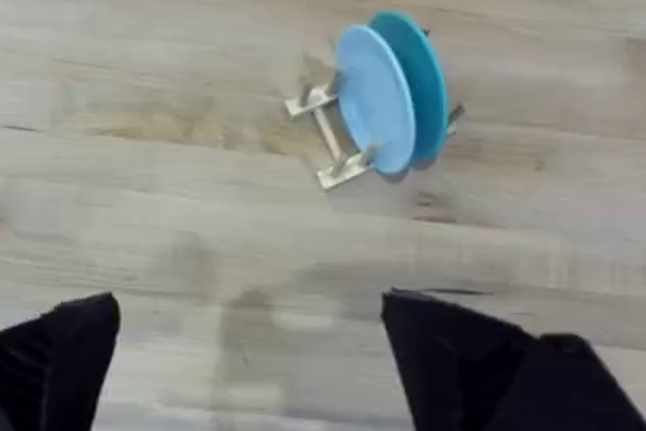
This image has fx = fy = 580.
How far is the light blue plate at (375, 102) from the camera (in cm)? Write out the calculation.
Physical span ≈ 11.2 cm
Opposite edges: (358, 24), (390, 172)
Apparent span = √((390 - 358)² + (172 - 24)²) = 151 px
Distance = focal length × physical span / apparent span = 580 × 11.2 / 151 = 43.0 cm
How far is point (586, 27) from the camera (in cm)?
51.5
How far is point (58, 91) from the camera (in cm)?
51.7
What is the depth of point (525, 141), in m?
0.509
